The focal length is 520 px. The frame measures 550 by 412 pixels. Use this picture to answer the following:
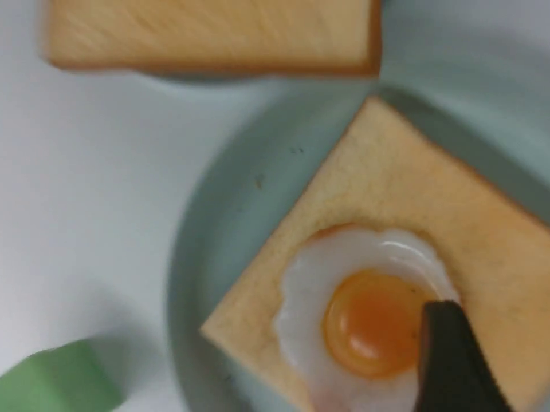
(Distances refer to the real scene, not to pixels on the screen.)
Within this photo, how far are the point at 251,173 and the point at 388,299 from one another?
0.258 ft

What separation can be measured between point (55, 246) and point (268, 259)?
0.11 meters

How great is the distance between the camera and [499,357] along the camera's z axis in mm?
175

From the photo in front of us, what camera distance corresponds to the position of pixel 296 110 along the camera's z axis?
207 millimetres

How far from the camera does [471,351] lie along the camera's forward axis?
0.285ft

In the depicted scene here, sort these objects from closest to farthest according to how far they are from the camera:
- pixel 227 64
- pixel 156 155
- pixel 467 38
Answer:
pixel 227 64, pixel 467 38, pixel 156 155

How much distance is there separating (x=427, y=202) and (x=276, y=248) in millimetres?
60

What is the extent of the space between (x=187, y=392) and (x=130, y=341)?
1.65 inches

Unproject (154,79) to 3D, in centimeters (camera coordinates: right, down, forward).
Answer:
(-5.2, -5.6, 23.4)

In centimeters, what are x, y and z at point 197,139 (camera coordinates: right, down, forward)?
(-3.3, -2.9, 23.0)

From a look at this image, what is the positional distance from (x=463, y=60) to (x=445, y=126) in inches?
1.03

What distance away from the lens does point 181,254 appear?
0.22 meters

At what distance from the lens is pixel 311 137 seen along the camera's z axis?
0.696ft

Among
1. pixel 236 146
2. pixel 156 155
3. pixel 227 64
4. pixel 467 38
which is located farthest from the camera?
pixel 156 155

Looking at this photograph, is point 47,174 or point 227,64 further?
point 47,174

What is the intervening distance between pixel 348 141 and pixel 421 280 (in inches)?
2.22

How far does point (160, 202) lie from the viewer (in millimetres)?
235

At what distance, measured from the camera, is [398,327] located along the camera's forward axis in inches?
6.90

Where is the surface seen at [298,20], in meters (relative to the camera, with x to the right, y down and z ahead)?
(0.007, -0.056, 0.158)

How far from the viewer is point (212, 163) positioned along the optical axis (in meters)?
0.21

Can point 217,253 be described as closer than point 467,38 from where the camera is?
No

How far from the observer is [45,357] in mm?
217
